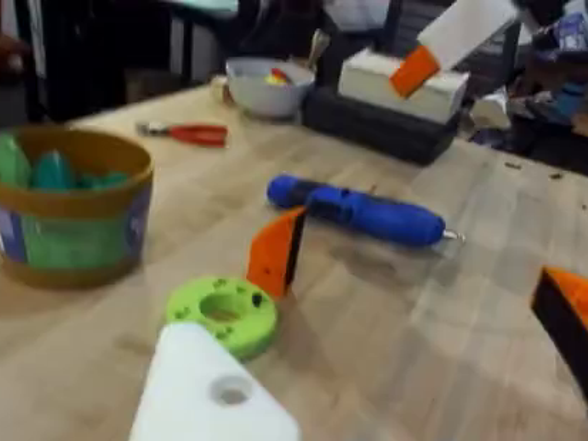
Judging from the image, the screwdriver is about 239 mm long.
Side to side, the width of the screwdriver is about 41 mm.
